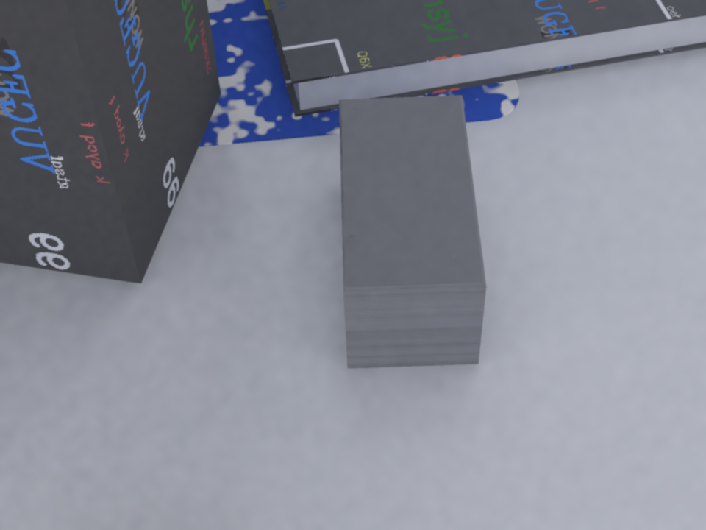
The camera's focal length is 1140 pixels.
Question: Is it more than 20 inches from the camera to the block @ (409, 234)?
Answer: Nope.

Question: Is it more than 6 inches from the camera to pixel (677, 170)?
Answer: Yep.

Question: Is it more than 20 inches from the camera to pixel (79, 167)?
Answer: Nope.

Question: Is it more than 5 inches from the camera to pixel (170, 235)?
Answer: Yep.

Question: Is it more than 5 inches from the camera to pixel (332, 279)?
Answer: Yep.

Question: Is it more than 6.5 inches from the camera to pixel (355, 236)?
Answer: Yep.

